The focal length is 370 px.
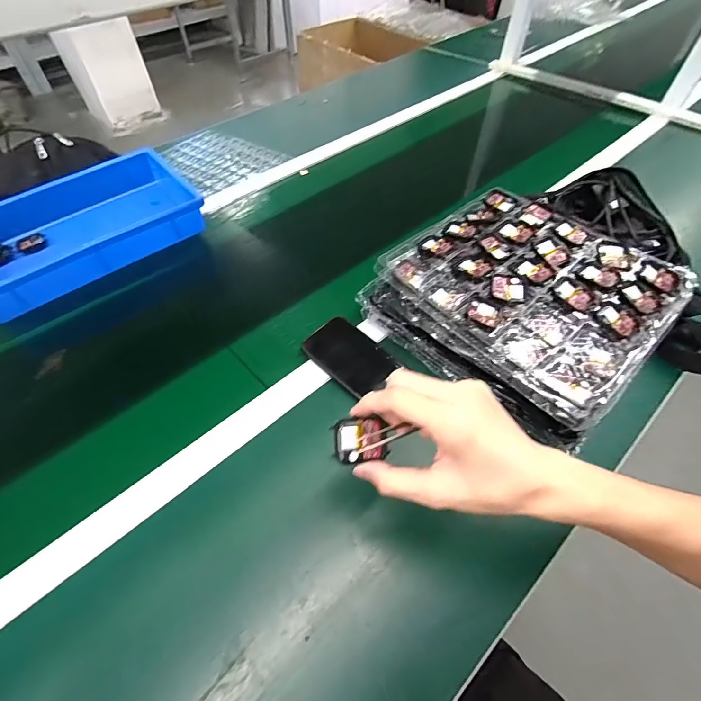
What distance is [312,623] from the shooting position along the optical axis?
0.331m

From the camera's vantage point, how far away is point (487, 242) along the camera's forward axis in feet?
1.626

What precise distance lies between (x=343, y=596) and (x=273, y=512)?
0.134 meters

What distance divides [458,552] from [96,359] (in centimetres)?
108.8

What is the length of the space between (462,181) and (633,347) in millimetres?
1123

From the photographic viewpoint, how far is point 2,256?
0.609 metres

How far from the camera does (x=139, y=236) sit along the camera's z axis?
1.914ft

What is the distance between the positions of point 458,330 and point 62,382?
106.5cm

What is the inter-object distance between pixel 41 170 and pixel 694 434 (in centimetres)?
112.8

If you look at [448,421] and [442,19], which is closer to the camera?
[448,421]

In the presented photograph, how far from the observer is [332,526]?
17.86 inches

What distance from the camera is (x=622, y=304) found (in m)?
0.436

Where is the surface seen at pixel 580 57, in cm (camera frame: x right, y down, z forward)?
(91.7, -116.8, 153.9)

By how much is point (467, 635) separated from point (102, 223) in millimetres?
855

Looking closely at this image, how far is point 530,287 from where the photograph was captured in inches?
17.84

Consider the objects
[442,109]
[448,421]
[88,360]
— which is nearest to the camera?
[448,421]

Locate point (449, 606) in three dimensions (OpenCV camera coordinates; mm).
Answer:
(114, 297, 435)

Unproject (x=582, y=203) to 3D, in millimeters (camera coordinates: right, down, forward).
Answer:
(363, -230, 602)

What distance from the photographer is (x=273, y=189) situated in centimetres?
77.5

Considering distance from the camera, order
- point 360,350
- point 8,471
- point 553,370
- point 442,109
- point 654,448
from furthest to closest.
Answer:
point 442,109
point 8,471
point 654,448
point 360,350
point 553,370

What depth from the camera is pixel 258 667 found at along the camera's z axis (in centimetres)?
31.4

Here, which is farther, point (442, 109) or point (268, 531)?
point (442, 109)
